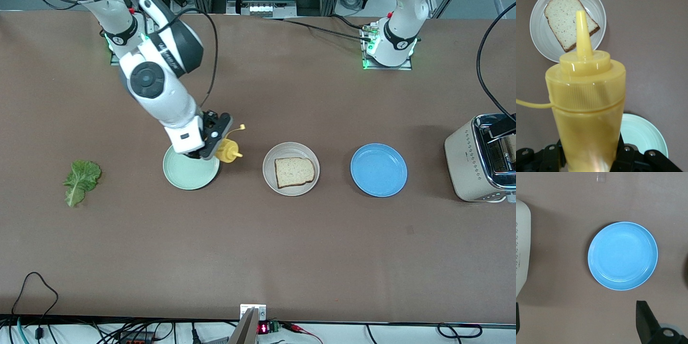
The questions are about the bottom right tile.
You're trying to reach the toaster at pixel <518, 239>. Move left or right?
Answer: left
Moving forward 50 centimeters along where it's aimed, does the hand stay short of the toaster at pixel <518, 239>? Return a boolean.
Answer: false
